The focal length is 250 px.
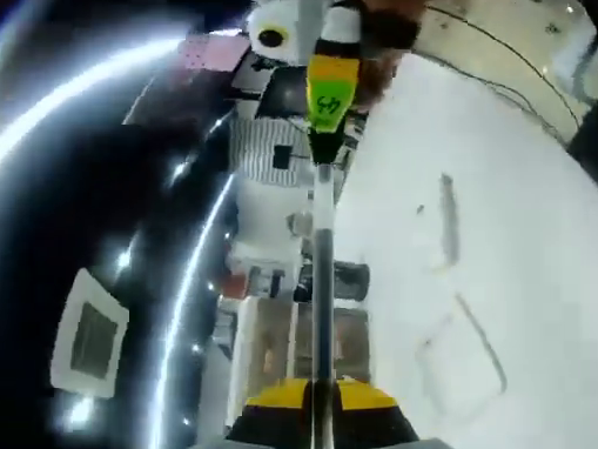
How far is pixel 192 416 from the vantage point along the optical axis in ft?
11.76

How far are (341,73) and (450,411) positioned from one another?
0.28 meters

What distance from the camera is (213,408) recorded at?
12.592 feet

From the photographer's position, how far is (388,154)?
0.50 m

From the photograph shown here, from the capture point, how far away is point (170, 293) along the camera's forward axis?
3412 mm

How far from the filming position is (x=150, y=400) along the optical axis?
240.8 centimetres

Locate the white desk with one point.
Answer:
(552, 259)

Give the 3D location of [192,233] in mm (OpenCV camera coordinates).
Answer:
(-1869, 102, 4048)

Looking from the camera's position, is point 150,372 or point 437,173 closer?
point 437,173

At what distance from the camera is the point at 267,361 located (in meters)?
0.34

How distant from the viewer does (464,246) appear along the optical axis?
0.21 metres

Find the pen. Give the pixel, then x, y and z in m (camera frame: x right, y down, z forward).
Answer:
(321, 276), at (0.010, 0.023, 0.106)

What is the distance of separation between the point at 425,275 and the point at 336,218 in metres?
0.72

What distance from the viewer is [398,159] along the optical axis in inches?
17.21

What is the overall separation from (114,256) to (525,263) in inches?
116.78

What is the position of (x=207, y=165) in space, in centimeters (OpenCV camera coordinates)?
(-170.4, -114.0, 431.4)

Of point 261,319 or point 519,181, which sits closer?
point 519,181

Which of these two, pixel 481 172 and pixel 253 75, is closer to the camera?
pixel 481 172

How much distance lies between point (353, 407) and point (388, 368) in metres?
0.30
